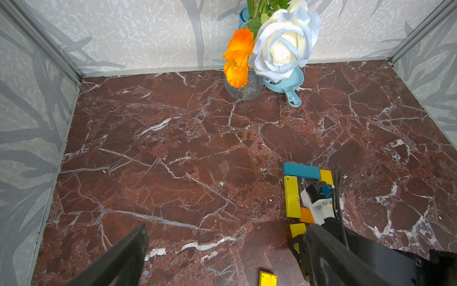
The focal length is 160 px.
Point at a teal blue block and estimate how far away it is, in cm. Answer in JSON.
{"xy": [301, 171], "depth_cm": 40.7}
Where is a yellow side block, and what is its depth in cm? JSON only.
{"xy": [325, 176], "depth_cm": 40.8}
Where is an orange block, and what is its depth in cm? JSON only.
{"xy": [306, 215], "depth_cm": 36.4}
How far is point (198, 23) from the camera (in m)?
0.454
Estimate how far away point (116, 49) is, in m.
0.471
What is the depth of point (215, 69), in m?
0.548
